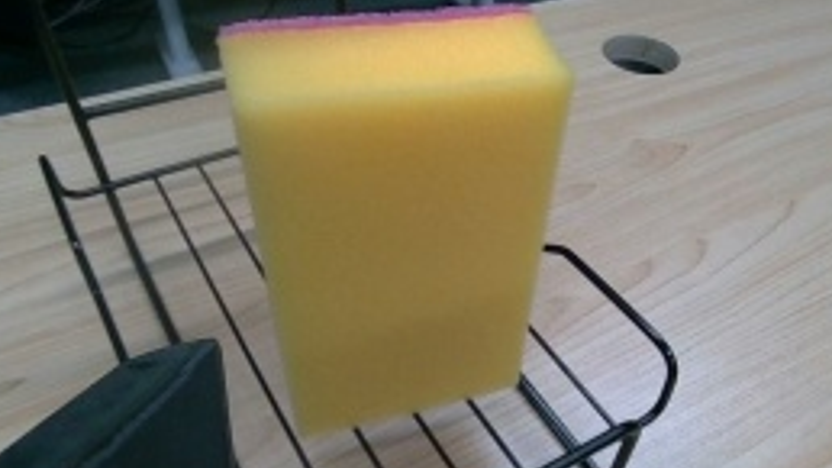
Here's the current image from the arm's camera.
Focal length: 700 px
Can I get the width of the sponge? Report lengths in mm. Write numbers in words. sixty-eight millimetres
